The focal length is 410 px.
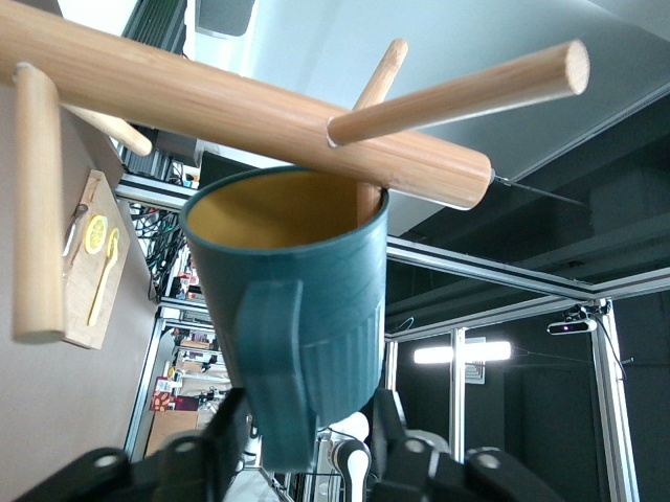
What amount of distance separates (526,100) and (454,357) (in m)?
1.568

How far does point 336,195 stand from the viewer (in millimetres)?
179

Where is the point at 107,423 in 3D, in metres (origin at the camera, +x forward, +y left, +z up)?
(1.173, 0.674, -0.490)

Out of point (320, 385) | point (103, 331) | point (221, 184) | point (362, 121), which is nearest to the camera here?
point (362, 121)

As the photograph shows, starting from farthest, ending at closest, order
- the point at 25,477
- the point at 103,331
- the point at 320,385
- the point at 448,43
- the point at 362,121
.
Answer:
the point at 448,43, the point at 103,331, the point at 25,477, the point at 320,385, the point at 362,121

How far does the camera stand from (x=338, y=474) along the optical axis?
114.4 centimetres

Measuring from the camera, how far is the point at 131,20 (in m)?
0.622

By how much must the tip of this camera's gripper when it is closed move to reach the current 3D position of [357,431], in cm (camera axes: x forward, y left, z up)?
(106.7, -6.9, -47.4)

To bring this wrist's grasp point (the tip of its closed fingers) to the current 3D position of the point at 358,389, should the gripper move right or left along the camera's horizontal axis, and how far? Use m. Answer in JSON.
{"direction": "right", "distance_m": 0.019}

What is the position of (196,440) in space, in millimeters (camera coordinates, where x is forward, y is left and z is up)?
(116, 41, -53)

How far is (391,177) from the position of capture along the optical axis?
15.3cm

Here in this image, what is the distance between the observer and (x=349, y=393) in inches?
6.41

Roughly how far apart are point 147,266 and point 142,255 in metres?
0.141

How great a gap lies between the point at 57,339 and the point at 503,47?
2.823 metres

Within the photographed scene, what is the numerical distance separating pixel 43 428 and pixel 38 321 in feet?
2.310

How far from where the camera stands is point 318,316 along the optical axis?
14.0 cm

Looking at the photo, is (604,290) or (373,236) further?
(604,290)

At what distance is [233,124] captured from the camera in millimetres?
139

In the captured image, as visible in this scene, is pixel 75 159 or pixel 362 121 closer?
pixel 362 121

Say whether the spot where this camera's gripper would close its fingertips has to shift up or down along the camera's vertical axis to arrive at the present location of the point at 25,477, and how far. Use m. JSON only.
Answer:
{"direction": "down", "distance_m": 0.266}

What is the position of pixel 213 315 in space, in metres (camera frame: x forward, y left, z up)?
(0.151, 0.047, -0.022)

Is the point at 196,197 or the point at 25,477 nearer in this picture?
the point at 196,197

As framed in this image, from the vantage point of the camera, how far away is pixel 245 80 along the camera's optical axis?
0.463 feet

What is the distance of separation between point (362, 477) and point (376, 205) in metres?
1.145

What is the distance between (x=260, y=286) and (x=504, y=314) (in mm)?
1378

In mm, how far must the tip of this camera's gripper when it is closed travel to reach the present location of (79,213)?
548

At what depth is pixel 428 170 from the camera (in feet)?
0.505
